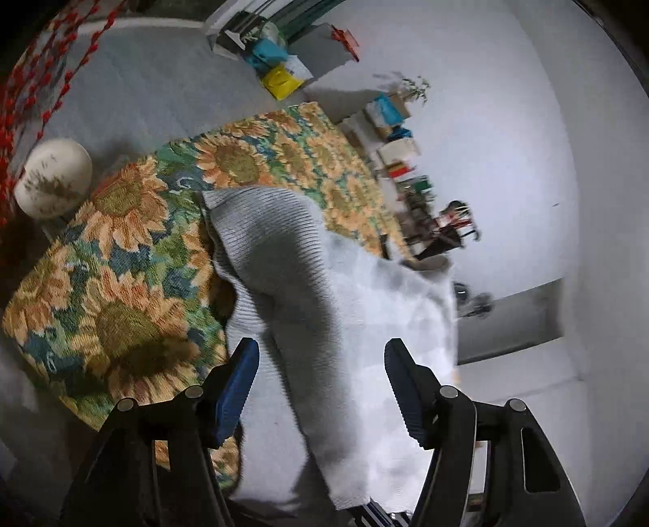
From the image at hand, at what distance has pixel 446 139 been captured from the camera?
2016 mm

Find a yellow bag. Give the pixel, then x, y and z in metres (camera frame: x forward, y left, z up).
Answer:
[280,81], at (1.573, 0.337, 1.607)

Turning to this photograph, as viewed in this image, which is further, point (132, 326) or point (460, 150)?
point (460, 150)

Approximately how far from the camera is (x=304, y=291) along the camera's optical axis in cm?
16.0

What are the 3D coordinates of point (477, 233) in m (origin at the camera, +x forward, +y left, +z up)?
(2.017, -1.480, 0.417)

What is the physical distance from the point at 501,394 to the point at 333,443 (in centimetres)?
384.1

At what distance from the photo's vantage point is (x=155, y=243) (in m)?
0.123

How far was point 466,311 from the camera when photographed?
3.048 m

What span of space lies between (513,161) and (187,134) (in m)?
2.858

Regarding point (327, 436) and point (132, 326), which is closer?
point (132, 326)

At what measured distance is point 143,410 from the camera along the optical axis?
0.061 meters

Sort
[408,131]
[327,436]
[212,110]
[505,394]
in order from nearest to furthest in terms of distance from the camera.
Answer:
[327,436]
[212,110]
[408,131]
[505,394]

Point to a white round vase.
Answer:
[55,178]

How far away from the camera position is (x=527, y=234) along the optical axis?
7.278 ft

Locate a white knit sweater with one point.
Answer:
(345, 304)

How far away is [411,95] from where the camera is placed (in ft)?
6.137

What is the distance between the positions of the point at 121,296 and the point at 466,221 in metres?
2.524

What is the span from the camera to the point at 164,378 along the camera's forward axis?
107 millimetres

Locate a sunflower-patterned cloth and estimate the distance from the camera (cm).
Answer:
(122, 264), 10.4 cm

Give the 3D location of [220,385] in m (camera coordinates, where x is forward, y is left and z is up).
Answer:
(0.077, 0.035, -0.038)

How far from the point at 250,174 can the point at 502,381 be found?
13.243 feet
